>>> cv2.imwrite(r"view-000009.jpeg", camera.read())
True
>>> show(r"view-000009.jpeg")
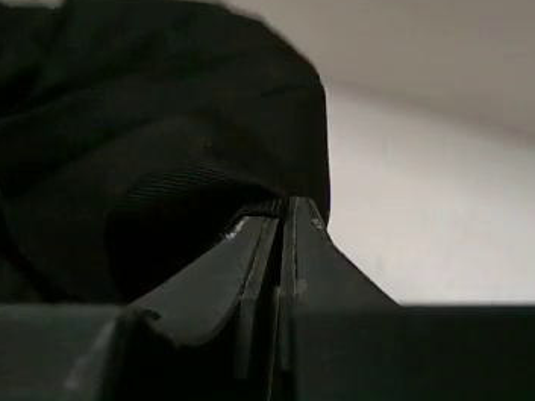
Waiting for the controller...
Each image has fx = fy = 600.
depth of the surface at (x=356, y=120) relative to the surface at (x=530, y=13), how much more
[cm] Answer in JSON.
{"value_cm": 25.8}
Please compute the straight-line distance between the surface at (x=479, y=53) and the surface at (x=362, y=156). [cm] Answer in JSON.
{"value_cm": 20.7}
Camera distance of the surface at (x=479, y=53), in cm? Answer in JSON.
{"value_cm": 59.9}
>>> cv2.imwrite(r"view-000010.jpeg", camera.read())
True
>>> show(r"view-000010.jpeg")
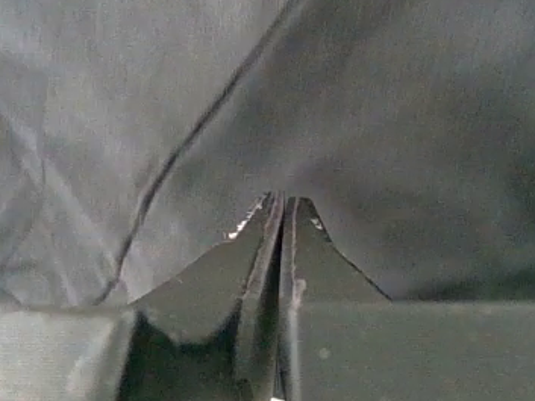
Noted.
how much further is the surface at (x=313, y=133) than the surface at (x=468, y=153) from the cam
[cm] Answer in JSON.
{"value_cm": 3.1}
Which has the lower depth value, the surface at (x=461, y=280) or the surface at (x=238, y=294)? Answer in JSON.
{"value": "surface at (x=238, y=294)"}
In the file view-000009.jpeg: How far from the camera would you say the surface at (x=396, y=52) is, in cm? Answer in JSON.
{"value_cm": 65.8}
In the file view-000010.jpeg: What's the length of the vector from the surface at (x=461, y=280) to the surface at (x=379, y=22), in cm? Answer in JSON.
{"value_cm": 7.1}
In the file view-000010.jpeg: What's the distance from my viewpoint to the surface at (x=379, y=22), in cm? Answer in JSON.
{"value_cm": 13.1}
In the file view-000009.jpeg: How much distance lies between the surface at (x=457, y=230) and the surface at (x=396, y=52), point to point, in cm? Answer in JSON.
{"value_cm": 21.6}
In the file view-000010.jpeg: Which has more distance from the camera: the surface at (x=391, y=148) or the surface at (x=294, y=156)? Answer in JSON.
{"value": "surface at (x=294, y=156)"}
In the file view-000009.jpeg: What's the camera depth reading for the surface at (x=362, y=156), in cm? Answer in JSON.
{"value_cm": 75.2}
